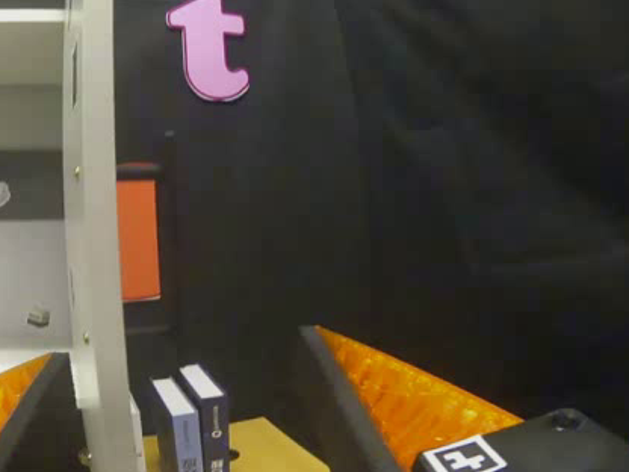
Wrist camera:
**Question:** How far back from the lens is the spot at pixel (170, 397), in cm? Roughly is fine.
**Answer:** 71 cm

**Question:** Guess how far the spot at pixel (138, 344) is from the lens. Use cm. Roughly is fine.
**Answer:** 97 cm

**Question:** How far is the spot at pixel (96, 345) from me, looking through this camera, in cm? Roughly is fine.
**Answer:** 21 cm

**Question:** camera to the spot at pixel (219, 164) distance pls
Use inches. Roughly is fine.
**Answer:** 40 in

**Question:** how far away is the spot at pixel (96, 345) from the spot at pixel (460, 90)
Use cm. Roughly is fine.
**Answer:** 98 cm

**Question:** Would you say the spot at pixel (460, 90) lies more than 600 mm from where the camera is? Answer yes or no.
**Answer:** yes

